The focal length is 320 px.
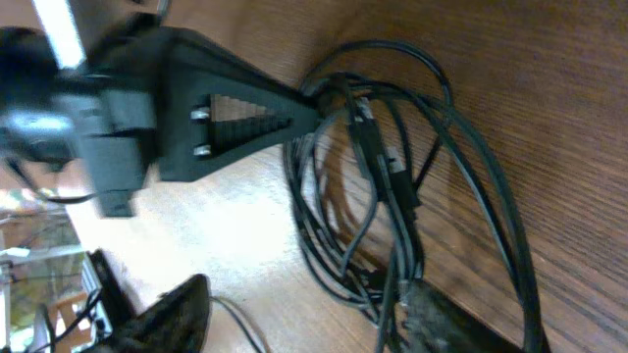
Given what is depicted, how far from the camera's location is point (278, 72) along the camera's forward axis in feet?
0.738

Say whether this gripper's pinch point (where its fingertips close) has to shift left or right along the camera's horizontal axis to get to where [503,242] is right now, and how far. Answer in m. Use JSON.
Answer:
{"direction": "right", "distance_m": 0.079}

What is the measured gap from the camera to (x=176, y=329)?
0.070m

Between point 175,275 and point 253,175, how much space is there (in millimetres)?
176

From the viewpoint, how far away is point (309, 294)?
8.30 inches

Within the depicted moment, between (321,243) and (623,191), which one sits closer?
(623,191)

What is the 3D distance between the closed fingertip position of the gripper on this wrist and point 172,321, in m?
0.040

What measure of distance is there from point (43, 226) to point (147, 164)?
2544 millimetres

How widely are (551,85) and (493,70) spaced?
0.023 meters

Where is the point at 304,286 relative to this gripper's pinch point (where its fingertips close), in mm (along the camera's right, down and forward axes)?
(-4, 40, 119)

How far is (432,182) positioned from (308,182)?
0.265 feet

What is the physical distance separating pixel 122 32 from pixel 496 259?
0.197 m

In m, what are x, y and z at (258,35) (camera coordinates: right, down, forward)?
(-0.040, -0.105, 0.239)

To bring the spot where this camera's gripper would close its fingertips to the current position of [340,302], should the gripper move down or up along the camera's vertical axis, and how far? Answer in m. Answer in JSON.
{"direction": "down", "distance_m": 0.041}

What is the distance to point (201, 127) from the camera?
153 mm

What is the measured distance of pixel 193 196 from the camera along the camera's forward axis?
31.0 centimetres

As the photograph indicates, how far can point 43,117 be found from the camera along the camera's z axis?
12.7 cm

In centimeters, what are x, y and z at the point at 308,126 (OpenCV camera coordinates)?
(-0.1, -2.7, 17.9)

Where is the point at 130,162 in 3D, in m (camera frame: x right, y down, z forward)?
(-0.072, -0.005, 0.126)

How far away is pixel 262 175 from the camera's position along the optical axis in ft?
0.785

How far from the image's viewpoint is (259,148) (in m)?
0.176

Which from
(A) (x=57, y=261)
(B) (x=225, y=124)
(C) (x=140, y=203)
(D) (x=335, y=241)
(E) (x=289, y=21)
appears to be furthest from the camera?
(A) (x=57, y=261)

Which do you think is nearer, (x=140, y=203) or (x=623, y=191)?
(x=623, y=191)

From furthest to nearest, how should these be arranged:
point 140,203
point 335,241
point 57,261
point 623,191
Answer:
point 57,261
point 140,203
point 335,241
point 623,191

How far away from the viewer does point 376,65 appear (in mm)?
173

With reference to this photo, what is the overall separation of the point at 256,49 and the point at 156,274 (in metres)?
0.288

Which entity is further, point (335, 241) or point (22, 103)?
point (335, 241)
